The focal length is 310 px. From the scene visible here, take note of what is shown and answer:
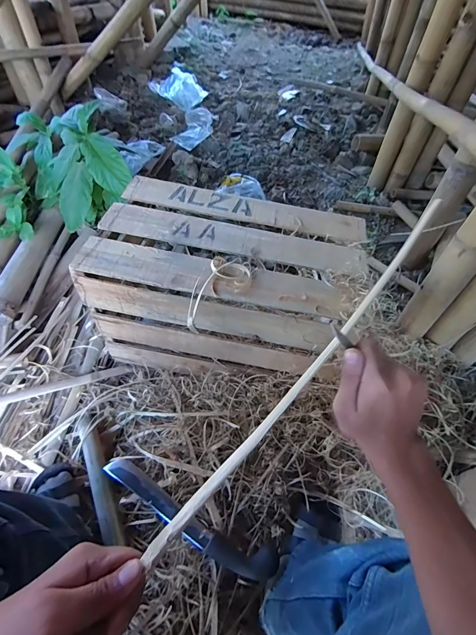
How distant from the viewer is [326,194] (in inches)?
57.49

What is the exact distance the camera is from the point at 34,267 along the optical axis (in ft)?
3.07

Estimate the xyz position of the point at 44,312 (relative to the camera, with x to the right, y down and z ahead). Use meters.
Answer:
(-0.612, -0.017, 0.986)

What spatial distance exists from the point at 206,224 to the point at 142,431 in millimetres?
515

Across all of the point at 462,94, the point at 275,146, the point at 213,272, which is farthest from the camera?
the point at 275,146

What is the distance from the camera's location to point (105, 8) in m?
1.88

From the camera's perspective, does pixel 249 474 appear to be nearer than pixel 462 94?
Yes

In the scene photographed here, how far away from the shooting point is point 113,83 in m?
1.92

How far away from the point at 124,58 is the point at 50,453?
2509 mm

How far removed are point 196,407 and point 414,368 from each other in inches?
22.11

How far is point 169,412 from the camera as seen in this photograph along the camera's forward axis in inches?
30.12

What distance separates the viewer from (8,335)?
86.4 centimetres

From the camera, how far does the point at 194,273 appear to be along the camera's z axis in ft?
2.04

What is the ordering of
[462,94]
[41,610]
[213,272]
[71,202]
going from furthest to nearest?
1. [462,94]
2. [71,202]
3. [213,272]
4. [41,610]

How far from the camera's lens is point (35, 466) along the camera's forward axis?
71.4 cm

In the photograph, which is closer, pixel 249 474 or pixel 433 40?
pixel 249 474

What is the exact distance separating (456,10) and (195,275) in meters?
1.30

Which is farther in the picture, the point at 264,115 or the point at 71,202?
the point at 264,115

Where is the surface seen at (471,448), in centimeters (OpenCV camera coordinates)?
(52.8, 29.6, 70.5)

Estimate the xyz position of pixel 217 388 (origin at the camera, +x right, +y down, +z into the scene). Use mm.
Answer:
(-50, 175, 765)

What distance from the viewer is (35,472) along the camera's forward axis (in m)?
0.71

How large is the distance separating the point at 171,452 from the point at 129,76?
7.962ft

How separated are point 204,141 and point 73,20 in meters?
0.96
